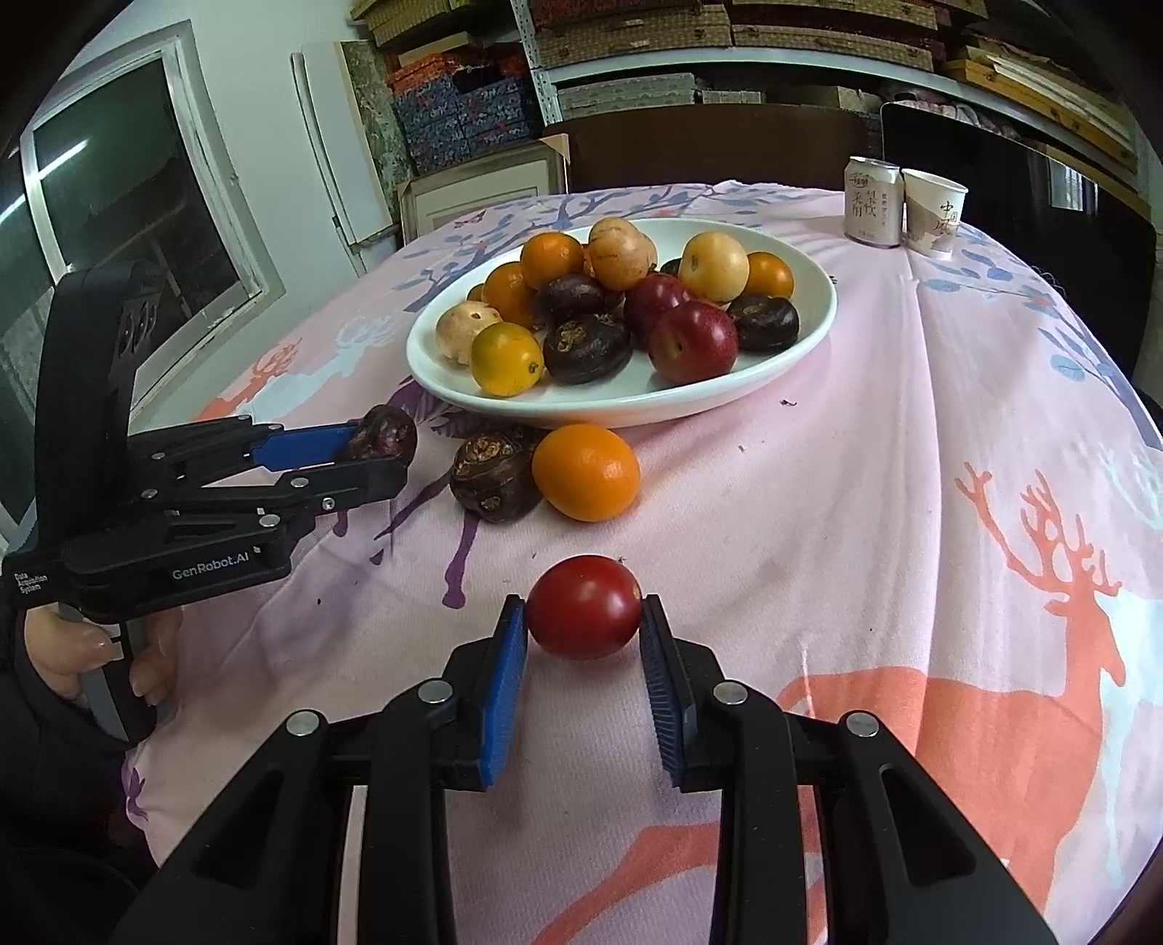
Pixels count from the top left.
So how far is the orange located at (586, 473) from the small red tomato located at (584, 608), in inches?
roughly 2 inches
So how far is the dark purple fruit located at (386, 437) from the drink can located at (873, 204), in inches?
roughly 18 inches
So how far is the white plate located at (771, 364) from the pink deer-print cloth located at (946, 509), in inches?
roughly 4 inches
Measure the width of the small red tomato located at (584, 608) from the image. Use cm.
roughly 3 centimetres
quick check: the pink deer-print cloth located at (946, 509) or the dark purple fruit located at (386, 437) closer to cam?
the pink deer-print cloth
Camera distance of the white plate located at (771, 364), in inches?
roughly 6 inches
